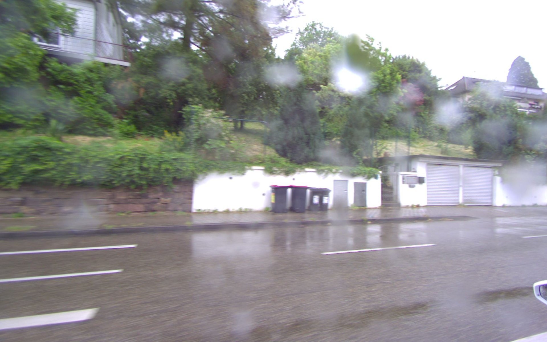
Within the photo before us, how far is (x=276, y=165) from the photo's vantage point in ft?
37.6

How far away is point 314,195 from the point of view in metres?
11.5

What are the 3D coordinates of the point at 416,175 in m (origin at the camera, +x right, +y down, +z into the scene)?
(7.32, 0.12, 14.52)

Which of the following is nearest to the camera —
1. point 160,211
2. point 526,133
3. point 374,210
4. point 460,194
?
point 160,211

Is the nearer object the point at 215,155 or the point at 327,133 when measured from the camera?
the point at 215,155

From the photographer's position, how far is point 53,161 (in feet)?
27.4

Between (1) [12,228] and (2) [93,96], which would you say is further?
(2) [93,96]

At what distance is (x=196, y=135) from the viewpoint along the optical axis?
10536mm

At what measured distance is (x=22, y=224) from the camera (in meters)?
7.11

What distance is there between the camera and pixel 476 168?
16.1 meters

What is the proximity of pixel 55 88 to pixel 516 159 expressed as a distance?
24.6 metres

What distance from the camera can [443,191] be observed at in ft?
49.9

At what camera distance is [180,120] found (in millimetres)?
15651

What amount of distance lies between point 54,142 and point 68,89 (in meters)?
4.76

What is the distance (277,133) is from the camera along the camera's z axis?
470 inches

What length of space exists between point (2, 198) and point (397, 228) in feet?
50.1

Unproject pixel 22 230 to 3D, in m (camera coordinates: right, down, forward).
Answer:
(-6.05, 1.33, 6.71)

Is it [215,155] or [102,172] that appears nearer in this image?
[102,172]

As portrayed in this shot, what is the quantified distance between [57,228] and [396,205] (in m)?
13.7

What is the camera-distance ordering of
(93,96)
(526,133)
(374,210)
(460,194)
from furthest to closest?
(526,133) → (460,194) → (93,96) → (374,210)

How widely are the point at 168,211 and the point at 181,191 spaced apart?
76 cm

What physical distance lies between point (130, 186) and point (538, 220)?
75.0ft

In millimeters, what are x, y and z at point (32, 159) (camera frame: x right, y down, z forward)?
(-7102, -382, 8205)
